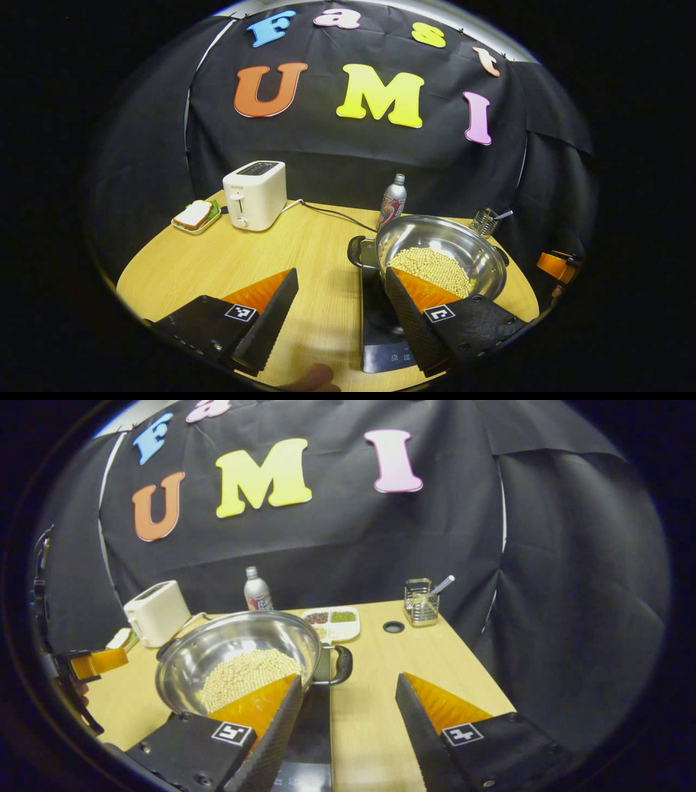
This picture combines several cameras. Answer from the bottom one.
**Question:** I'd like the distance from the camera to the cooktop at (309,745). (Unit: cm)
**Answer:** 21.0

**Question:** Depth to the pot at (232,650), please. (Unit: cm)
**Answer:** 36.6

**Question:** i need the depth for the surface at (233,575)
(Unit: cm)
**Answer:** 75.4

